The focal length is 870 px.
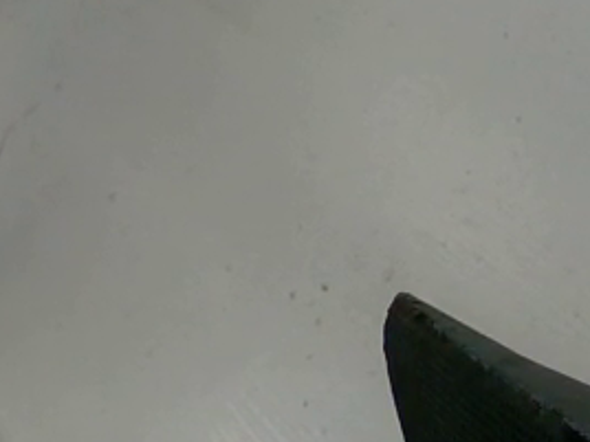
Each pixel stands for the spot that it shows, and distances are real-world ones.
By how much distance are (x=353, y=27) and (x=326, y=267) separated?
126 millimetres

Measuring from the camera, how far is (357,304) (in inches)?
15.35

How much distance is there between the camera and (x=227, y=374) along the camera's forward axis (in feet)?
1.312

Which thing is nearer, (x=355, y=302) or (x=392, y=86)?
(x=355, y=302)

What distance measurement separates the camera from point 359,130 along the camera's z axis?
42.0cm

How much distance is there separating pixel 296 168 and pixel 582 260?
134mm

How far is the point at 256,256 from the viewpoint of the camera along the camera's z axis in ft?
1.366

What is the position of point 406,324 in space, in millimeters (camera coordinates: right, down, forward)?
(17, 16, 141)

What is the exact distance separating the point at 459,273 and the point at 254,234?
0.323 ft

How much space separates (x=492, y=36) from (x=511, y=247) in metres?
0.102

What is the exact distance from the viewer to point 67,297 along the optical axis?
0.450 m

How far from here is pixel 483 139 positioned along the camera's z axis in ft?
1.297

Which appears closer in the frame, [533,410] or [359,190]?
[533,410]

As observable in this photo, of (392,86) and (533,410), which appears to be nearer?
(533,410)

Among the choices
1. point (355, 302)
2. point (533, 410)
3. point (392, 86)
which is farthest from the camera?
point (392, 86)

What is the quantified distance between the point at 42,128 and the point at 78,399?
0.168m

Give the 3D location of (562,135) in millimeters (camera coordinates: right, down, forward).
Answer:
(110, -36, 383)

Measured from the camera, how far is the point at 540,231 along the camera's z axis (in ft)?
1.222

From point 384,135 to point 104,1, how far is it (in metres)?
0.210

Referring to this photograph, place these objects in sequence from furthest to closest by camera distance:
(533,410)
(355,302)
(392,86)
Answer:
(392,86) → (355,302) → (533,410)

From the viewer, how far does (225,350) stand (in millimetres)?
405

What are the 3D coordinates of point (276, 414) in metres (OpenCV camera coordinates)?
(-0.009, 0.085, 0.386)

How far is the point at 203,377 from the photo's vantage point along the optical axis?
40.4cm
